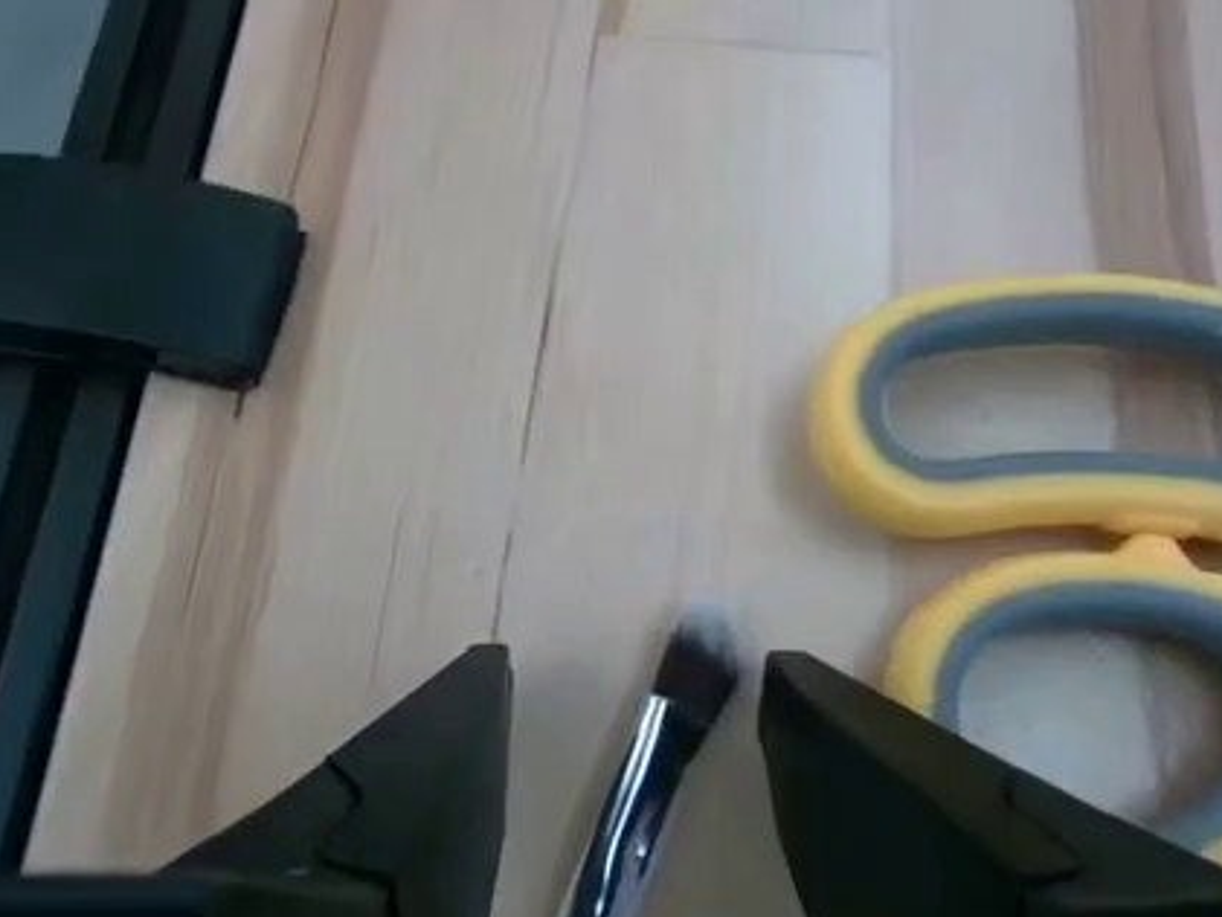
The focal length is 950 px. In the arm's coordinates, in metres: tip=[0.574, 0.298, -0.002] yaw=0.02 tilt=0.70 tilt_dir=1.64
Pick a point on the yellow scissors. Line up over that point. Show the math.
Yellow scissors: pixel (1133, 552)
Going straight down, the gripper lands at: (642, 687)
Offset right in the image ≈ 0.052 m
Offset up in the image ≈ 0.012 m
Image right, in the arm's axes = (cos(yaw), sin(yaw)) = (cos(0.02), sin(0.02)) = (1.000, 0.020)
Image up, in the arm's axes = (-sin(yaw), cos(yaw)) = (-0.020, 1.000)
Move = offset right × image right + offset up × image up = 0.052 × (1.000, 0.020) + 0.012 × (-0.020, 1.000) = (0.052, 0.013) m
New position = tip + move = (0.574, 0.298) + (0.052, 0.013) = (0.626, 0.311) m
Length of the move = √(0.052² + 0.013²) = 0.054 m
Lined up already (within 0.02 m)? 0.054 ≥ 0.02, so no
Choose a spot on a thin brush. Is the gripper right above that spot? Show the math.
Thin brush: pixel (645, 761)
Going straight down, the gripper lands at: (642, 687)
Offset right in the image ≈ 0.000 m
Offset up in the image ≈ -0.009 m
Image right, in the arm's axes = (cos(yaw), sin(yaw)) = (cos(0.02), sin(0.02)) = (1.000, 0.020)
Image up, in the arm's axes = (-sin(yaw), cos(yaw)) = (-0.020, 1.000)
Move = offset right × image right + offset up × image up = 0.000 × (1.000, 0.020) + (-0.009) × (-0.020, 1.000) = (0.000, -0.009) m
New position = tip + move = (0.574, 0.298) + (0.000, -0.009) = (0.574, 0.289) m
Length of the move = √(0.000² + (-0.009)²) = 0.009 m
Lined up (within 0.02 m)? 0.009 < 0.02, so yes
